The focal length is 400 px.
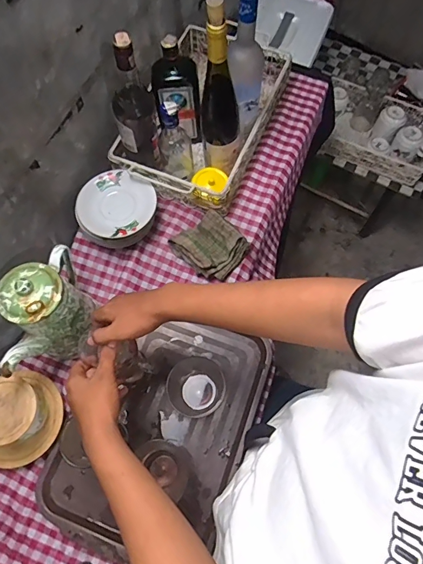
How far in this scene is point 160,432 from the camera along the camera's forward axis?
0.711 metres

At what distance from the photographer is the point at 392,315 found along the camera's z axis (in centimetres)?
30.6

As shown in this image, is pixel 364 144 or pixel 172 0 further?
pixel 364 144

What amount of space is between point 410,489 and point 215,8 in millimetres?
587

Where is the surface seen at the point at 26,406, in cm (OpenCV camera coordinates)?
(-29.1, 19.6, 63.0)

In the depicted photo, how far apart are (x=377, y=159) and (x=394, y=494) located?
124.9 centimetres

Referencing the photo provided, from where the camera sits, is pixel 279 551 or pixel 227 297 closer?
pixel 279 551

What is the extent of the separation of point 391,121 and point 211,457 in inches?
45.40

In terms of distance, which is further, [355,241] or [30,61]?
[355,241]

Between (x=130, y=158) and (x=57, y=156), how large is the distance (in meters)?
0.159

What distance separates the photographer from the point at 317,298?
0.393m

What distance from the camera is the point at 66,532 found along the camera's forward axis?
63.5 centimetres

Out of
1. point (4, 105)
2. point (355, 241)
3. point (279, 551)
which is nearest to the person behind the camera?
point (279, 551)

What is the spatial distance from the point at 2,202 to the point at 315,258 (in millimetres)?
1320

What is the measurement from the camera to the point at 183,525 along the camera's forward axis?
1.335ft

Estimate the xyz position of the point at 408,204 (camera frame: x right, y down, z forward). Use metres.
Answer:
(0.847, -0.331, 1.717)

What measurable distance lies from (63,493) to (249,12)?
32.88 inches

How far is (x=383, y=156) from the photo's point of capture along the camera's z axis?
4.188ft

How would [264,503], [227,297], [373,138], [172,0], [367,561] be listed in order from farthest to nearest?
[373,138] → [172,0] → [227,297] → [264,503] → [367,561]

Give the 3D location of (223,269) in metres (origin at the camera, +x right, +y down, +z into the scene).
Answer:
(0.023, -0.024, 0.774)

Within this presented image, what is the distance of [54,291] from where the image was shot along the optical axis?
60.3 centimetres

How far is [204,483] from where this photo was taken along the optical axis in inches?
26.59

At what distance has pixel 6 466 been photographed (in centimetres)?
67.4
